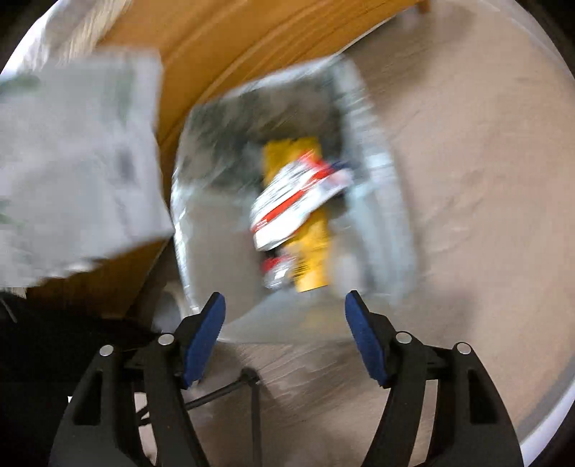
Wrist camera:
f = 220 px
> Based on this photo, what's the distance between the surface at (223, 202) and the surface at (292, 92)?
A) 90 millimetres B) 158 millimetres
B
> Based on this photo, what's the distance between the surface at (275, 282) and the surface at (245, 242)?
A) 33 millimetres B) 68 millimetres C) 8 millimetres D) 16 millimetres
B
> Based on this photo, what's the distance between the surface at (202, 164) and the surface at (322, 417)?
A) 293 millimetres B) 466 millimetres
B
